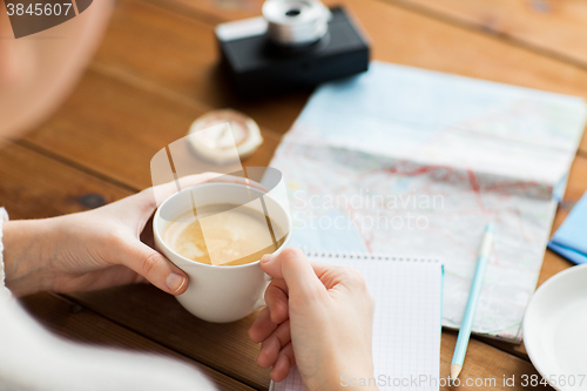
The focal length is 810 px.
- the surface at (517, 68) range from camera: 85.2cm
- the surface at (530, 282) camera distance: 62.5cm
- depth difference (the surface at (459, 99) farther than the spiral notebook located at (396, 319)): 22.4cm
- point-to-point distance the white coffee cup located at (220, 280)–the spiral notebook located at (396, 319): 13.9cm
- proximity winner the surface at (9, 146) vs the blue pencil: The blue pencil
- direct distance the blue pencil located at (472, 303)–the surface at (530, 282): 5.7cm
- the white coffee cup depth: 53.2cm
